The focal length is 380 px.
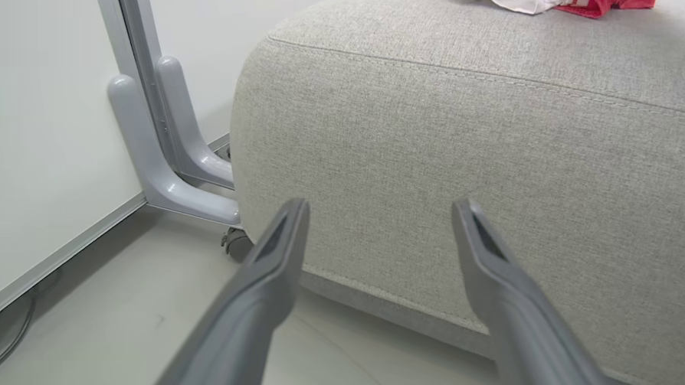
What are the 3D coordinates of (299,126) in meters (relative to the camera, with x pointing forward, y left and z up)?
(0.306, 0.034, 0.053)

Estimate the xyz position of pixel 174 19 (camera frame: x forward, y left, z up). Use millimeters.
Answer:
(547, 235, 243)

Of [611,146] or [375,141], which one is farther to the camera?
[375,141]

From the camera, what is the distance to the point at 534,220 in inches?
9.61

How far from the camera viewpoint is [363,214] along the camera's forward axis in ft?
1.027

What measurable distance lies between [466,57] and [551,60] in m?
0.056

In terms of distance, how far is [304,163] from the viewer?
0.318m

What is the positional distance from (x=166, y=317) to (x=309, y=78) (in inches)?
14.45

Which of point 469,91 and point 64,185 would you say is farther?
point 64,185

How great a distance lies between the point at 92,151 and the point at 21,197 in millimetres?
89

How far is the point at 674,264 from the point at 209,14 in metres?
0.654

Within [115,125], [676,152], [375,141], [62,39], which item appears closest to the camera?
[676,152]

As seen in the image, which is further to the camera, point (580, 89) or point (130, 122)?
point (130, 122)

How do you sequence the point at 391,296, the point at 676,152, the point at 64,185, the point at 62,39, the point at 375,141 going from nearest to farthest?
1. the point at 676,152
2. the point at 375,141
3. the point at 391,296
4. the point at 62,39
5. the point at 64,185

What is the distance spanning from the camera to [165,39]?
543 mm

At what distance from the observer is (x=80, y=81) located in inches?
17.69

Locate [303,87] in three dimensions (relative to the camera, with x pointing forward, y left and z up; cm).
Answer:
(29.8, 3.1, 8.2)

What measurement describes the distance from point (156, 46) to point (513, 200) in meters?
0.511

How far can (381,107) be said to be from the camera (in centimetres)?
26.9

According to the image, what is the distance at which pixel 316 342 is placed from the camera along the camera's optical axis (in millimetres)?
456

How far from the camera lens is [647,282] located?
225 mm

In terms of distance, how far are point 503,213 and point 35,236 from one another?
1.619 ft

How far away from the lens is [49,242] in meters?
0.464
